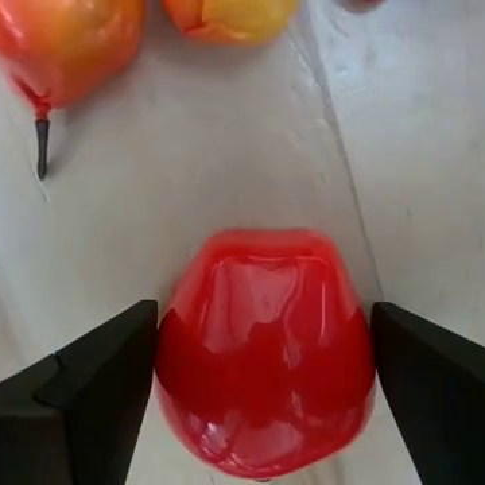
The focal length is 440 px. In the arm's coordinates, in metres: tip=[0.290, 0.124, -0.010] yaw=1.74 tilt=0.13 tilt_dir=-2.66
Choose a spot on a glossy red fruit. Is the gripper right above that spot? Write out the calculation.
Glossy red fruit: pixel (264, 352)
Spot straight below the gripper: (267, 320)
Offset right in the picture ~ -0.002 m
Offset up in the picture ~ 0.000 m
Picture right, in the arm's axes = (cos(yaw), sin(yaw)) = (cos(1.74), sin(1.74)) = (-0.168, 0.986)
Picture up, in the arm's axes = (-sin(yaw), cos(yaw)) = (-0.986, -0.168)
Move = offset right * picture right + offset up * picture up = -0.002 * (-0.168, 0.986) + 0.000 * (-0.986, -0.168) = (0.000, -0.002) m
Target = tip + move = (0.290, 0.124) + (0.000, -0.002) = (0.290, 0.122) m
Length of the move = sqrt(0.000**2 + (-0.002)**2) = 0.002 m
Lined up (within 0.02 m)? 0.002 < 0.02, so yes
